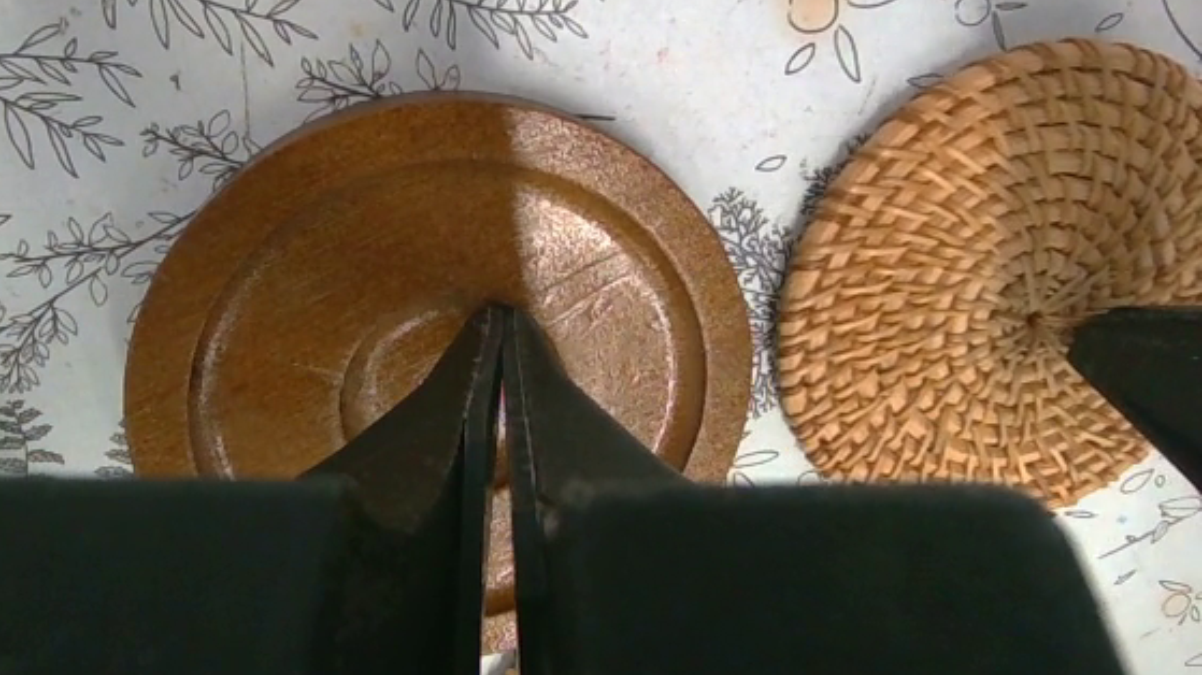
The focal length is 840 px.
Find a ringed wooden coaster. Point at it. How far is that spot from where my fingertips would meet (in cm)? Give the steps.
Where the fingertips would meet: pixel (497, 322), depth ≈ 14.9 cm
Ringed wooden coaster: pixel (315, 291), depth ≈ 13.8 cm
Forward = object depth - fingertip depth = 13.8 - 14.9 = -1.1 cm
Right of the fingertips ≈ -3.0 cm
Down from the fingertips ≈ -0.6 cm
Total distance = √(forward² + right² + down²) = √((-1.1)² + (-3.0)² + (-0.6)²) = 3.3 cm
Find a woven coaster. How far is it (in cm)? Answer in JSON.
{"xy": [1026, 196], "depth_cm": 15.8}
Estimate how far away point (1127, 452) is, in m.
0.183
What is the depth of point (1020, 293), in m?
0.165
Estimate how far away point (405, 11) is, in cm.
13.5
